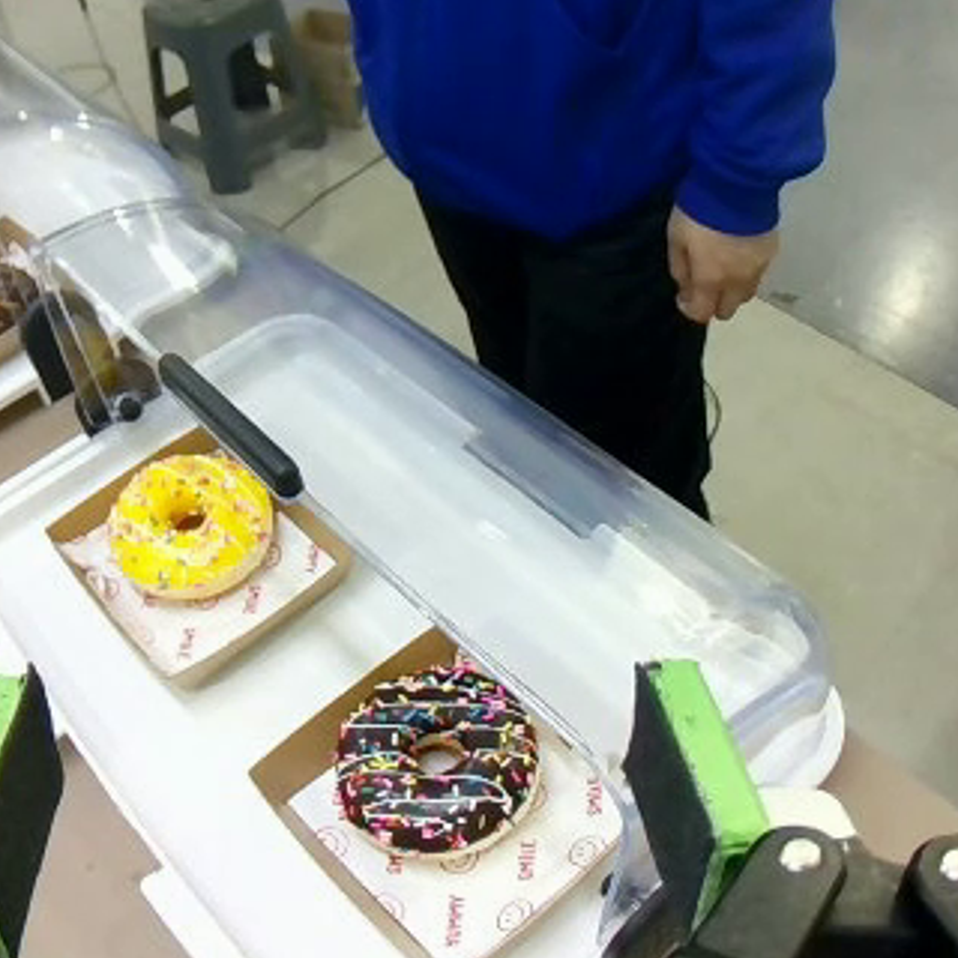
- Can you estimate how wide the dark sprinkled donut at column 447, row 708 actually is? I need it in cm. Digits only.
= 9.2
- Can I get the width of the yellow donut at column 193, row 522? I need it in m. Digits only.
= 0.095
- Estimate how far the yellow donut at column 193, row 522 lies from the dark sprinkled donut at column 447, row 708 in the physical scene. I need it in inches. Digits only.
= 7.8
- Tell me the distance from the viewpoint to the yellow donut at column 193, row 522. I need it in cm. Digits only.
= 60.8
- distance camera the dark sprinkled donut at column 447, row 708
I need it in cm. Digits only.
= 48.5
